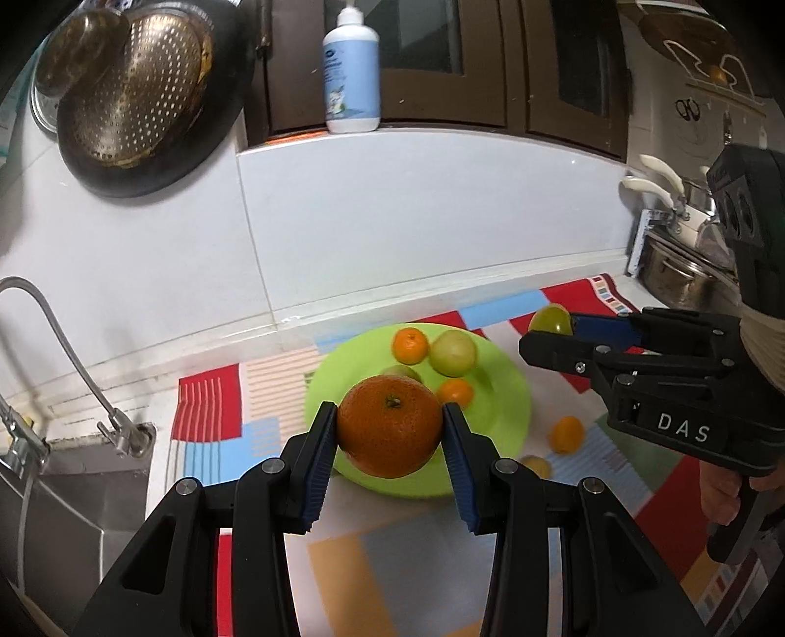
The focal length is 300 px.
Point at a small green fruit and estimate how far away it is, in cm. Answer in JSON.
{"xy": [454, 352], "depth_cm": 29.4}
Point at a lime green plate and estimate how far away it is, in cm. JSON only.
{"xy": [500, 410], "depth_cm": 26.6}
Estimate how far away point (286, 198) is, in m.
0.270
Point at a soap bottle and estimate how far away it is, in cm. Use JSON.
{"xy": [353, 102], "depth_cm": 24.0}
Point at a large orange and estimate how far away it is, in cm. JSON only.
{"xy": [388, 416], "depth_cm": 9.7}
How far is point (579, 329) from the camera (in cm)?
14.5
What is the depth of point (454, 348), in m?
0.295
